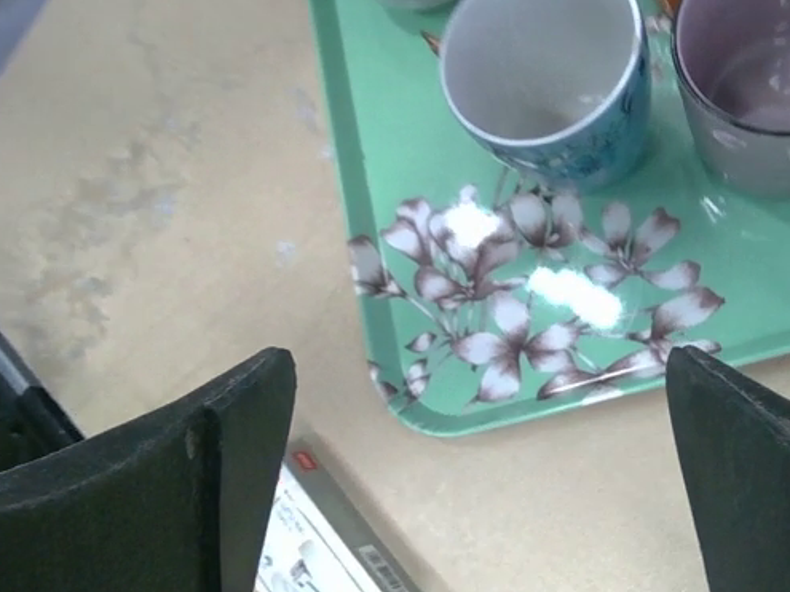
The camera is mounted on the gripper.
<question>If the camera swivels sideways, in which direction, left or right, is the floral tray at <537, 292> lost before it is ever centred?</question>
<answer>Left.</answer>
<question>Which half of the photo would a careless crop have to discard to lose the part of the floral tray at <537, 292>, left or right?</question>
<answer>Right.</answer>
